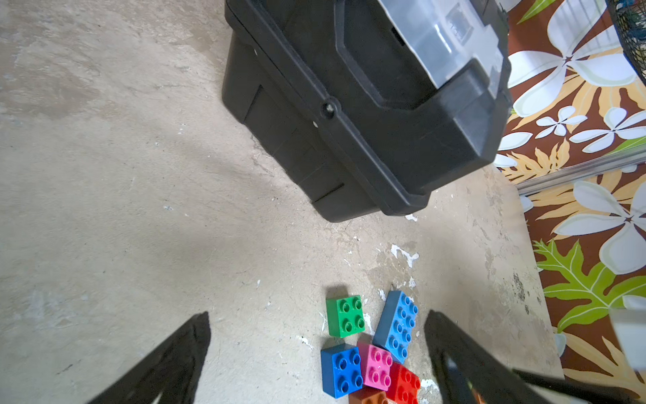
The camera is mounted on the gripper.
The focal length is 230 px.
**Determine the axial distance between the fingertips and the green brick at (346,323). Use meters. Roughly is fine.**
0.08 meters

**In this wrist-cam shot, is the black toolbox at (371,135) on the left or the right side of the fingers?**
right

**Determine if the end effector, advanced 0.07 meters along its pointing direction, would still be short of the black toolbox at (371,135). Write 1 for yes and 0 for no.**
1

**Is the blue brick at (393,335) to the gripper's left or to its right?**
right

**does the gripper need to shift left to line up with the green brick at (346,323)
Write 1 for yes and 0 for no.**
0

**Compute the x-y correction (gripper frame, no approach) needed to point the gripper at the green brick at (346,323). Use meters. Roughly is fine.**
right: 0.02 meters, down: 0.11 meters

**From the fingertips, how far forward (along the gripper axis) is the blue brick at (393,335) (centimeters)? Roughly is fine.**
9 centimeters

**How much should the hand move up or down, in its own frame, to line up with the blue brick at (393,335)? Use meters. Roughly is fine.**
down: 0.15 meters

